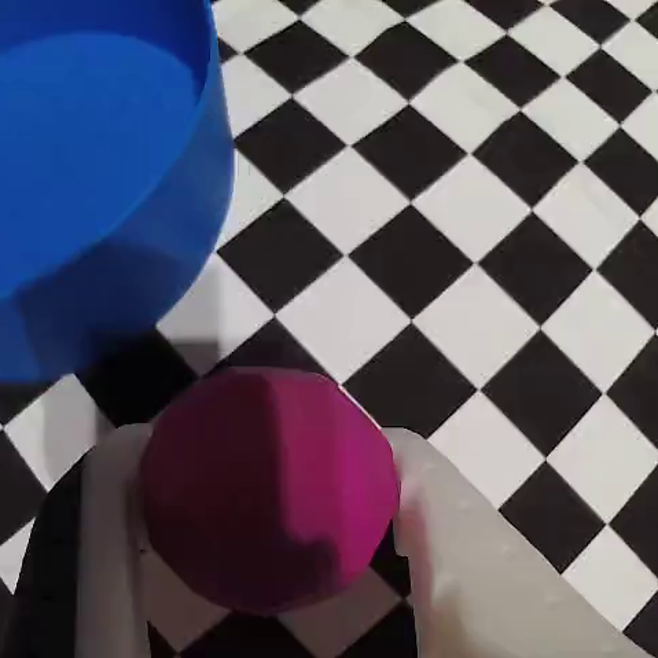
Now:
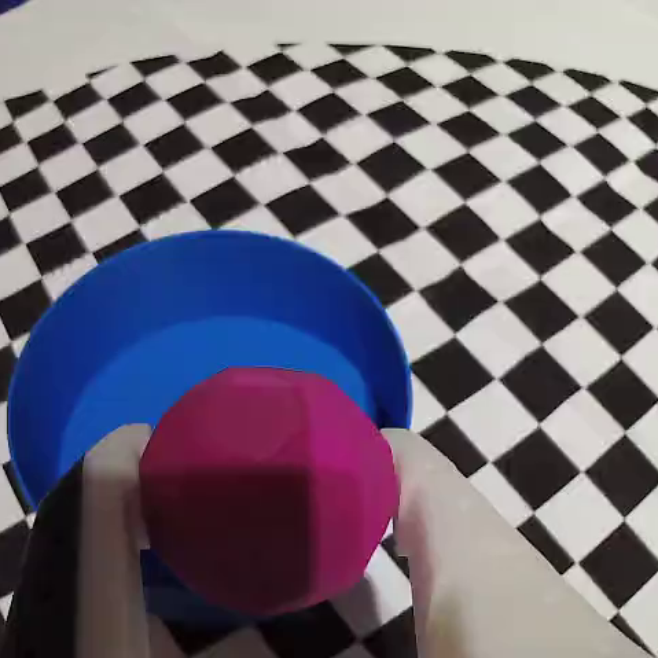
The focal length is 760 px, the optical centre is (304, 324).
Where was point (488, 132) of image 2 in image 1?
out of view
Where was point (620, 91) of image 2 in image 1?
out of view
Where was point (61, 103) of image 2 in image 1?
out of view
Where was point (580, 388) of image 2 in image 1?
[457, 65]
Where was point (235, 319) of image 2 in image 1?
[52, 42]
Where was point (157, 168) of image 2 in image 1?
out of view
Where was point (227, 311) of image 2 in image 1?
[43, 35]
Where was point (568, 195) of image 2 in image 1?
out of view
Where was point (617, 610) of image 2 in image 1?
[539, 326]
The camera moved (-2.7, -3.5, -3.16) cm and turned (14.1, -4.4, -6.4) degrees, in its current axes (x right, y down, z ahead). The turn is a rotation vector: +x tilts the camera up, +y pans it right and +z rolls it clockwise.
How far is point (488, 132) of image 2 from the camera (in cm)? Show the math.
In image 1: out of view, so can't triangulate
Estimated depth ≈ 28.4 cm
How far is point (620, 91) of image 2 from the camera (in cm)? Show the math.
In image 1: out of view, so can't triangulate
Estimated depth ≈ 30.4 cm
